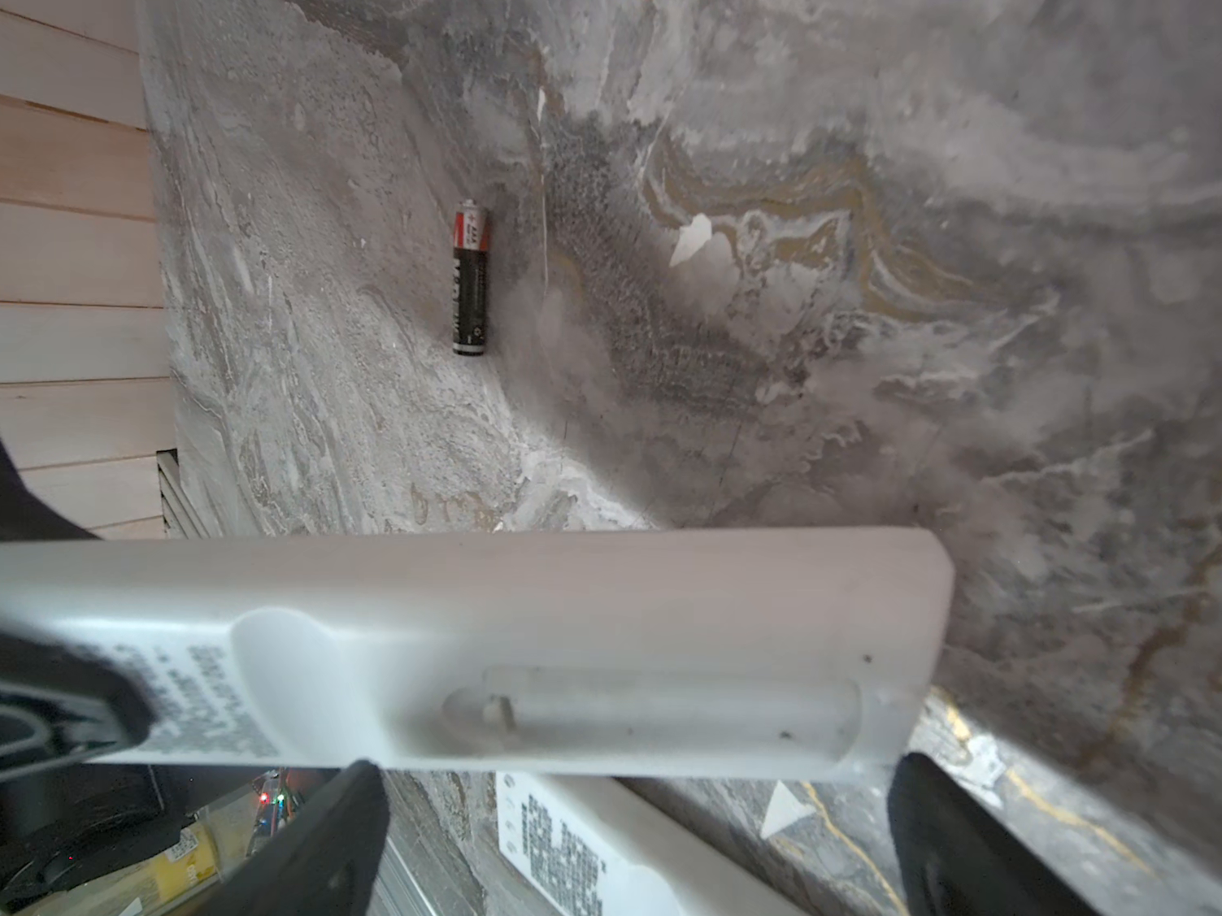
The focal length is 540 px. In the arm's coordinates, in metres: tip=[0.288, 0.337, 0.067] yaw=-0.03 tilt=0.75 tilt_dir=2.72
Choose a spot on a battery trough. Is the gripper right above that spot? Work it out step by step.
Battery trough: at (649, 708)
Spot straight below the gripper: (633, 783)
Gap right in the image ≈ 0.004 m
Gap up in the image ≈ 0.016 m
Image right, in the arm's axes = (cos(yaw), sin(yaw)) = (cos(-0.03), sin(-0.03)) = (1.000, -0.030)
Image up, in the arm's axes = (-sin(yaw), cos(yaw)) = (0.030, 1.000)
Move = gap right * image right + gap up * image up = 0.004 * (1.000, -0.030) + 0.016 * (0.030, 1.000) = (0.004, 0.016) m
New position = tip + move = (0.288, 0.337) + (0.004, 0.016) = (0.292, 0.353) m
Length of the move = sqrt(0.004^2 + 0.016^2) = 0.016 m
Lined up (within 0.02 m)? 0.016 < 0.02, so yes
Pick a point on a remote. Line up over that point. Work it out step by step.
Remote: at (563, 622)
Spot straight below the gripper: (633, 783)
Gap right in the image ≈ -0.005 m
Gap up in the image ≈ 0.031 m
Image right, in the arm's axes = (cos(yaw), sin(yaw)) = (cos(-0.03), sin(-0.03)) = (1.000, -0.030)
Image up, in the arm's axes = (-sin(yaw), cos(yaw)) = (0.030, 1.000)
Move = gap right * image right + gap up * image up = -0.005 * (1.000, -0.030) + 0.031 * (0.030, 1.000) = (-0.004, 0.031) m
New position = tip + move = (0.288, 0.337) + (-0.004, 0.031) = (0.284, 0.368) m
Length of the move = sqrt((-0.004)^2 + 0.031^2) = 0.031 m
Lined up already (within 0.02 m)? 0.031 >= 0.02, so no
